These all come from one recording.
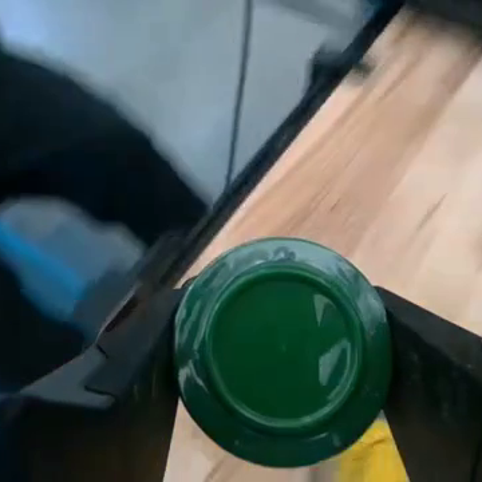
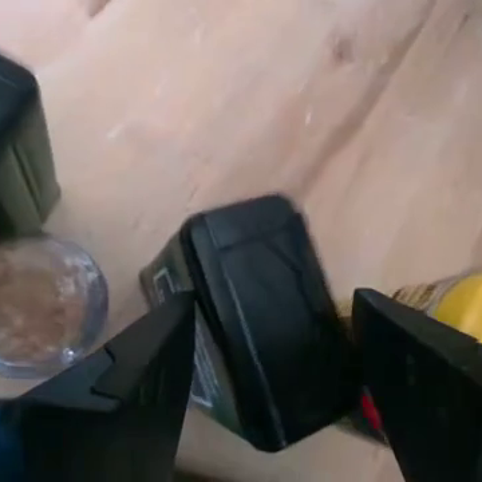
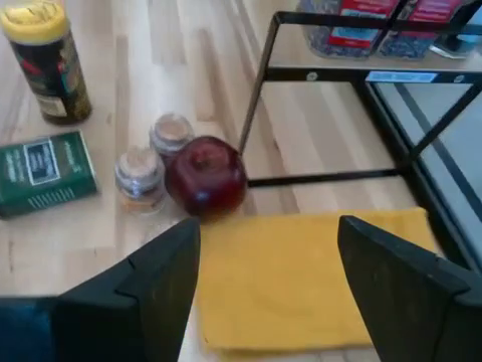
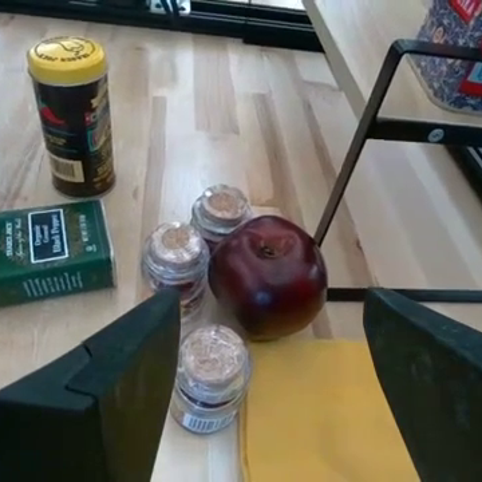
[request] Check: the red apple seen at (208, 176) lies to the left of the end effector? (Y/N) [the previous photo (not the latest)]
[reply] Y
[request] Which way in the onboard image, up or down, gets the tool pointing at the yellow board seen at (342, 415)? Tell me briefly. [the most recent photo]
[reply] Down from the camera's view.
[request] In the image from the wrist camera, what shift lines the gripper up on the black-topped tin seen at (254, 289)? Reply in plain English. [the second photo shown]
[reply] 0.6 cm to the left and 1.1 cm up in the gripper frame.
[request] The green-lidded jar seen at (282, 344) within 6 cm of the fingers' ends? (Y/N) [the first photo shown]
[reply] Y
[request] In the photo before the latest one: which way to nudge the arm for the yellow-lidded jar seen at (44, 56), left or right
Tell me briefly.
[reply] My answer: left.
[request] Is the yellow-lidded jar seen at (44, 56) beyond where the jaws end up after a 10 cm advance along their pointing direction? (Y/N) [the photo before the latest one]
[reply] Y
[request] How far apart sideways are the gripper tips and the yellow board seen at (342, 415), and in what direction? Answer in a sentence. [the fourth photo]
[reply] My estimate is 5.2 cm to the right.
